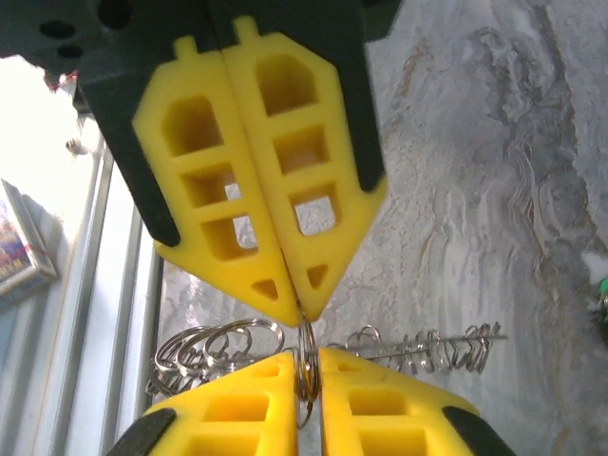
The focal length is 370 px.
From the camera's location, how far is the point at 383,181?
0.255ft

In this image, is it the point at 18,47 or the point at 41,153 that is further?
the point at 41,153

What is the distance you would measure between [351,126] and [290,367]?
52mm

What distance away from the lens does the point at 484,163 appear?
0.28 meters

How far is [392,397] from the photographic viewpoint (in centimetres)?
7.0

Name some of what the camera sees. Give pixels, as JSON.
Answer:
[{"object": "small split ring", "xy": [307, 367]}]

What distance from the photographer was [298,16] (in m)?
0.07

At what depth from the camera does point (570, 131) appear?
0.935ft

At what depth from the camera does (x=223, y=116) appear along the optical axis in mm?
70

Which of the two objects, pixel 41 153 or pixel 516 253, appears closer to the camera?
pixel 516 253

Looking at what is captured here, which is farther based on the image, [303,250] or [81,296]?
[81,296]

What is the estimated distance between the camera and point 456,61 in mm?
318

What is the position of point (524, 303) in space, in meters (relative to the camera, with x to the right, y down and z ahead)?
(0.141, 0.048, 0.237)

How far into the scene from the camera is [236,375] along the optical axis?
77mm

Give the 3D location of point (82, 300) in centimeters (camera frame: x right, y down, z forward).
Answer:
(-15.2, 4.9, 25.0)

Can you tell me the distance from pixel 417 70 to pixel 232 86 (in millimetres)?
291

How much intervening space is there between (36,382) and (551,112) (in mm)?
416

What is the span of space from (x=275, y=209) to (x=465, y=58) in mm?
315
